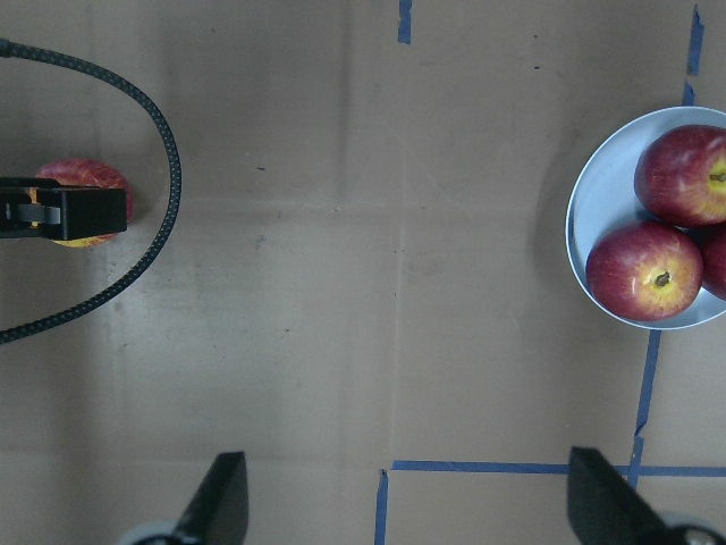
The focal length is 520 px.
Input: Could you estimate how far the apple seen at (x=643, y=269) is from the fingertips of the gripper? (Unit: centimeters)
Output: That's about 30.5 cm.
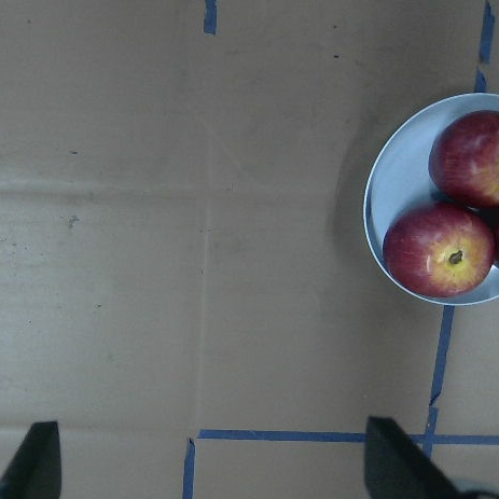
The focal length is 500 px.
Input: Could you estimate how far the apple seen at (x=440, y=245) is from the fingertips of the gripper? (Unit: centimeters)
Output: That's about 30.6 cm.
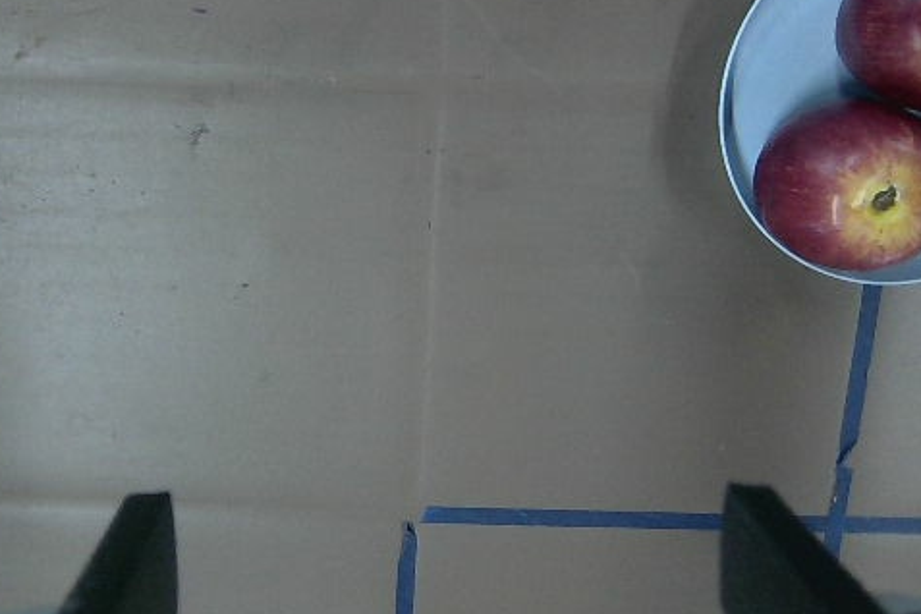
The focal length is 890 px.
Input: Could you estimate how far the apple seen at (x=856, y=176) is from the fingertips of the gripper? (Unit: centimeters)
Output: That's about 30.6 cm.
